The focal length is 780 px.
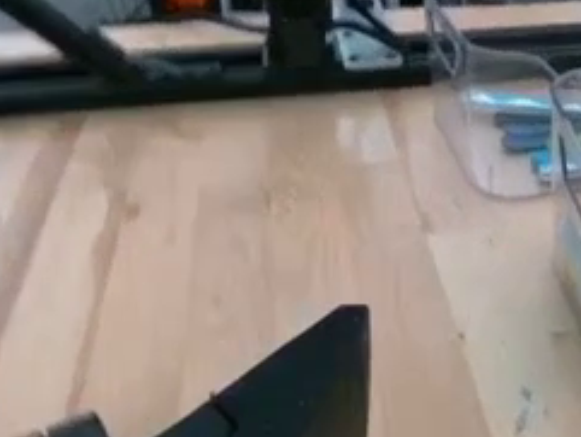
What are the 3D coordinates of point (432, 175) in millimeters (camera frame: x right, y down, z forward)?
(99, -30, 529)

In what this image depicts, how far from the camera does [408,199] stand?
0.51 meters

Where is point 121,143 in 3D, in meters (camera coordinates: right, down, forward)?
(-0.121, -0.056, 0.600)

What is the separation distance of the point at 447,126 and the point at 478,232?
135 millimetres

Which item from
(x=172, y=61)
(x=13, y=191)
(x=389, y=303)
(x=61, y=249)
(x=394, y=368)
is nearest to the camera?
(x=394, y=368)

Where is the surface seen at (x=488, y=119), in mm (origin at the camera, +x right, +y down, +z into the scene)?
(151, -75, 576)

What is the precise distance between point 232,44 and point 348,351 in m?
0.63

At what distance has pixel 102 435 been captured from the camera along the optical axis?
32.2 cm

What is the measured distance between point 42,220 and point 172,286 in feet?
0.38

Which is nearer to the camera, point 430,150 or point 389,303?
point 389,303

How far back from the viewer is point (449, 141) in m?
0.56

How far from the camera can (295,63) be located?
2.089ft

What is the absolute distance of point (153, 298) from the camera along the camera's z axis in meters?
0.45

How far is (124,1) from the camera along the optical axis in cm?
277.3

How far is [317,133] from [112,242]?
177 mm

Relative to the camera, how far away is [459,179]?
521 mm

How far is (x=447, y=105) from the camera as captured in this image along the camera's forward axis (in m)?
0.60

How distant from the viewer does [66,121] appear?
636mm

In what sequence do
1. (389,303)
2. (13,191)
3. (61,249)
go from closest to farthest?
(389,303)
(61,249)
(13,191)

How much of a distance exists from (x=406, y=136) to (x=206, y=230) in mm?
174

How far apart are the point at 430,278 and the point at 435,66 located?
0.814ft

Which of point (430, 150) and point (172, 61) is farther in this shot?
point (172, 61)

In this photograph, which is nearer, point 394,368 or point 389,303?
point 394,368
